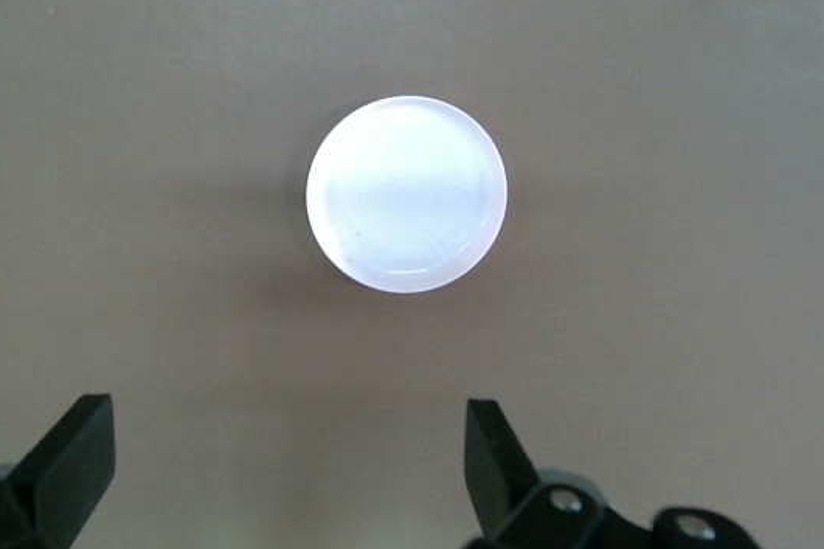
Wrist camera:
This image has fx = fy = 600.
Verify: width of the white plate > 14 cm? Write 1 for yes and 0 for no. 1
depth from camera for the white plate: 56.2 cm.
